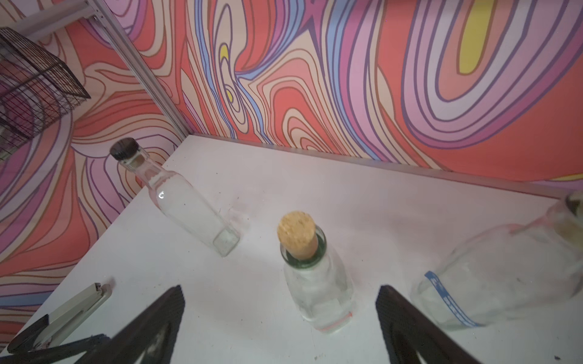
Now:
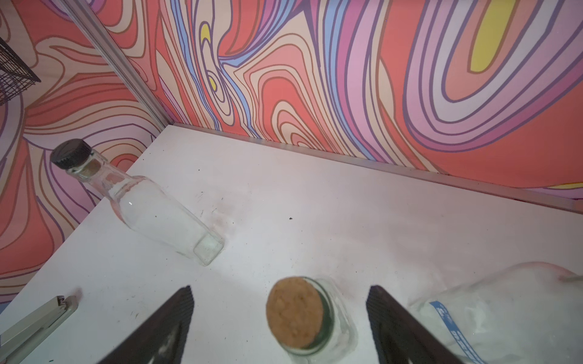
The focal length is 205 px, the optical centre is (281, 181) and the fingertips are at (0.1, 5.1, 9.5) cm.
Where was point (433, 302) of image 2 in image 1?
[427, 273]
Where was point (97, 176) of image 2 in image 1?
[141, 169]
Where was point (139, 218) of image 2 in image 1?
[171, 206]
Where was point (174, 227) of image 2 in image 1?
[199, 216]
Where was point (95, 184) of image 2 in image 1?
[138, 175]
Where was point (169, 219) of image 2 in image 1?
[195, 209]
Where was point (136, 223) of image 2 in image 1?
[169, 210]
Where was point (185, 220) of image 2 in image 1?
[207, 213]
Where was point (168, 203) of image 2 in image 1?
[194, 195]
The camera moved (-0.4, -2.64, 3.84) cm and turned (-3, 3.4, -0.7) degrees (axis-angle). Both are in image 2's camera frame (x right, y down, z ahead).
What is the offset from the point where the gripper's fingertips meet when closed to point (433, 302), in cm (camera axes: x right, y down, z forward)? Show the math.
Same point in image 1: (427, 273)
Lens distortion: small
Corrected for the turn = (427, 273) rotated by (3, -3.4, 0.7) degrees = (406, 259)
Parallax in y = 259 − 302 = -43 px
Pixels from centre = 259 − 181 = 78 px
Depth = (focal length × move down − pixels from centre × move ahead) ÷ parallax = (205 × (-2.64) − 78 × 3.84) ÷ (-43) = (-541.2 − 299.52) ÷ (-43) = -840.72 ÷ (-43) = 19.6 cm
Right of the camera ≈ 14.6 cm
Down from the camera ≈ 10.8 cm
From the fingertips = (right, down, depth) − fingertips = (14.6, 10.8, 19.6) − (0.1, 5.1, 9.5) = (14.5, 5.7, 10.1) cm
Between the fingers? no
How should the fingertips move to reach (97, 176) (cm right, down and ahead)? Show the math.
Same point in image 1: (141, 169)
Lens distortion: small
Corrected for the turn = (141, 169) rotated by (3, -3.4, 0.7) degrees = (122, 156)
Parallax in x = 122 − 97 = 25 px
Pixels from centre = 122 − 281 = -159 px
Depth = (focal length × move right − pixels from centre × move ahead) ÷ parallax = (205 × (-0.4) − (-159) × 3.84) ÷ 25 = (-82 − (-610.56)) ÷ 25 = 528.56 ÷ 25 = 21.1 cm
Right of the camera = (x − centre x) × depth ÷ focal length = (97 − 281) × 21.1 ÷ 205 = -18.9 cm
Down from the camera = (y − centre y) × depth ÷ focal length = (176 − 181) × 21.1 ÷ 205 = -0.5 cm
From the fingertips = (right, down, depth) − fingertips = (-18.9, -0.5, 21.1) − (0.1, 5.1, 9.5) = (-19.0, -5.6, 11.6) cm
Between the fingers? no
